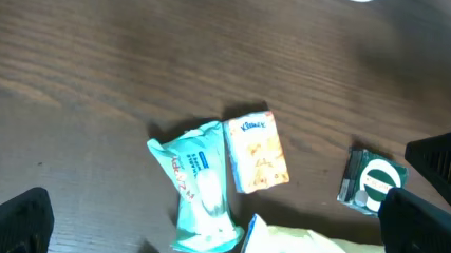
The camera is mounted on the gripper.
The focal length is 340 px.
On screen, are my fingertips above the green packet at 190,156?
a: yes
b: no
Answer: b: no
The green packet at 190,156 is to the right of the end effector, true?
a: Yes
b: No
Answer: b: No
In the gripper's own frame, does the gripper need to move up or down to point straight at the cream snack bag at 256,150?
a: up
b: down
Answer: b: down
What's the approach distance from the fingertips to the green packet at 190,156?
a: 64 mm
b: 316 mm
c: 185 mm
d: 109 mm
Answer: c: 185 mm
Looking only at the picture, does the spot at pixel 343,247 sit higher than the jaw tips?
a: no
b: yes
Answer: a: no
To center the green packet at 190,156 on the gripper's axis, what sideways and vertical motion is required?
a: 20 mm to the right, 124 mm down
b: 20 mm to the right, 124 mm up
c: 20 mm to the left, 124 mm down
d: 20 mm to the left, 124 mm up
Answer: c: 20 mm to the left, 124 mm down
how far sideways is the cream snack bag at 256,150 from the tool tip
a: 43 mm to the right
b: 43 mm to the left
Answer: a: 43 mm to the right
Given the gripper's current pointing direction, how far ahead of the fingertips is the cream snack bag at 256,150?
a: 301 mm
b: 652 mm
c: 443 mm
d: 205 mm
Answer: d: 205 mm
